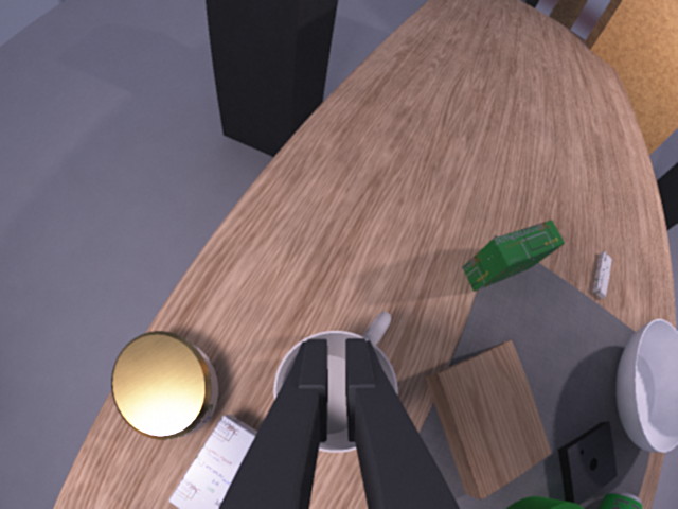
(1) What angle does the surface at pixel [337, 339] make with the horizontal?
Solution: about 86°
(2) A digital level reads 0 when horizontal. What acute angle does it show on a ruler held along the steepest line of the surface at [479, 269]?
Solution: about 90°
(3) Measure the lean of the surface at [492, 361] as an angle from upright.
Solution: about 90°
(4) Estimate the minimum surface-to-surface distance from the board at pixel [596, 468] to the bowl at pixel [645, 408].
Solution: about 0.6 inches
